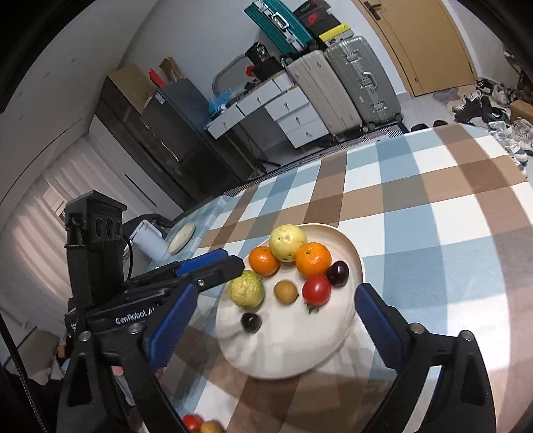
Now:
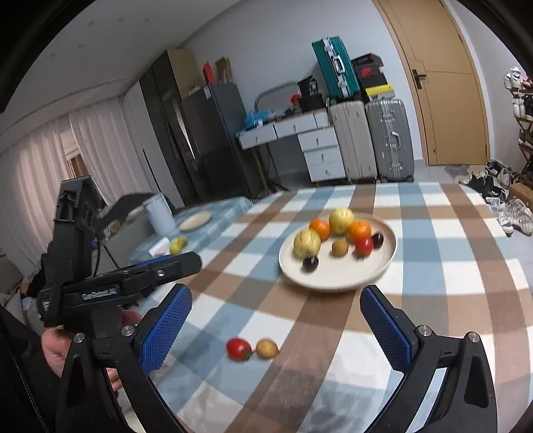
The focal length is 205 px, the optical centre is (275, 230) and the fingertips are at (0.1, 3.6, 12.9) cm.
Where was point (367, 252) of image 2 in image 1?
[322, 300]
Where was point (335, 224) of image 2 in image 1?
[278, 255]
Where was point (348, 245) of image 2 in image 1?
[297, 286]
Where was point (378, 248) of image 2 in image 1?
[341, 287]
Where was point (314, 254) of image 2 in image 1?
[255, 305]
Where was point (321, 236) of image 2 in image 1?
[262, 275]
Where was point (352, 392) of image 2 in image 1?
out of view
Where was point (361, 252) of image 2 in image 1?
[312, 301]
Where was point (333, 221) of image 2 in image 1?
[274, 249]
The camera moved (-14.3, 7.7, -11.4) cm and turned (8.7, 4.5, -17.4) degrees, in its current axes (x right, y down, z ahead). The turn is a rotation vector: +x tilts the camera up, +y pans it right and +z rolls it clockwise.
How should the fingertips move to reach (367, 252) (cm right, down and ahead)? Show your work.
In image 1: (322, 300)
Lens distortion: small
Corrected for the turn = (322, 300) rotated by (-8.7, -4.5, 17.4) degrees = (279, 345)
Disparity in y = 345 − 252 = 93 px
Pixels from centre = 345 − 230 = 115 px
Depth = (focal length × move down − pixels from centre × move ahead) / disparity = (205 × 7.7 − 115 × (-11.4)) / 93 = (1578.5 − (-1311)) / 93 = 2889.5 / 93 = 31.1 cm
Right of the camera ≈ 15.1 cm
Down from the camera ≈ 3.6 cm
Offset = (right, down, depth) − fingertips = (15.1, 3.6, 31.1) − (0.1, 3.6, 12.9) = (15.0, 0.0, 18.2) cm
Between the fingers? no
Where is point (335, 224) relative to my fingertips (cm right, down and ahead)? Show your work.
In image 1: (278, 255)
Lens distortion: small
Corrected for the turn = (278, 255) rotated by (-8.7, -4.5, 17.4) degrees = (249, 284)
Disparity in x = 249 − 335 = -86 px
Pixels from centre = 249 − 275 = -26 px
Depth = (focal length × move right − pixels from centre × move ahead) / disparity = (205 × (-14.3) − (-26) × (-11.4)) / (-86) = (-2931.5 − 296.4) / (-86) = -3227.9 / (-86) = 37.5 cm
Right of the camera ≈ 11.3 cm
Down from the camera ≈ -1.0 cm
Offset = (right, down, depth) − fingertips = (11.3, -1.0, 37.5) − (0.1, 3.6, 12.9) = (11.2, -4.6, 24.6) cm
Between the fingers? no
